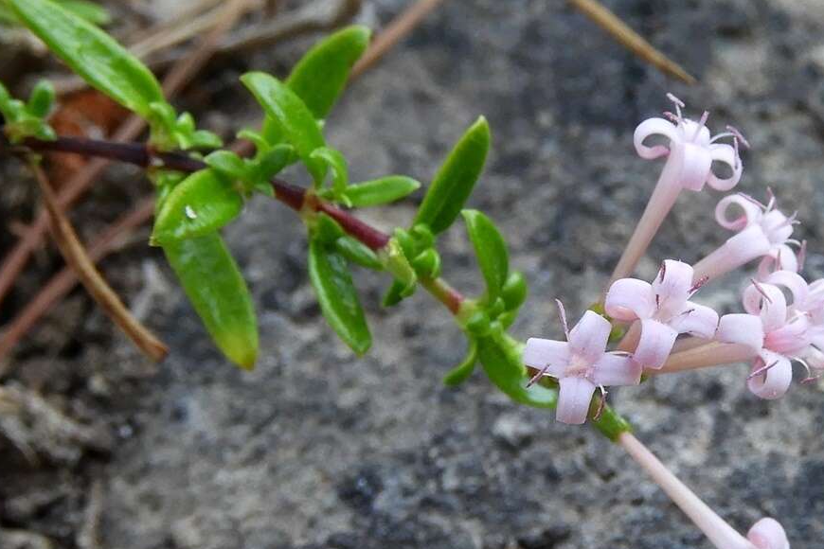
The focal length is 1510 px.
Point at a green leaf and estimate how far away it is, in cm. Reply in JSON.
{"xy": [89, 51], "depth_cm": 12.5}
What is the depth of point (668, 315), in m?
0.099
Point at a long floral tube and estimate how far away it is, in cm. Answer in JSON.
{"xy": [723, 537], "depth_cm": 10.6}
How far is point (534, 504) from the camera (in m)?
0.132
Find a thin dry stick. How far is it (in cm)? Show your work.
Location: (93, 274)
Opposite edges: (30, 166), (154, 361)
Span in the image = sqrt((154 - 30)^2 + (361 - 166)^2) = 231 px
Real span: about 2.0 cm
Depth = focal length * real span / span in the image = 1510 * 2.0 / 231 = 13.1 cm
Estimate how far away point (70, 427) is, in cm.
14.4
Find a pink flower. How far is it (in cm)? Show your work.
Location: (678, 171)
Opposite edges: (613, 279), (706, 113)
Span in the image = sqrt((706 - 613)^2 + (279 - 113)^2) = 190 px
Real span: about 1.4 cm
Depth = focal length * real span / span in the image = 1510 * 1.4 / 190 = 11.1 cm
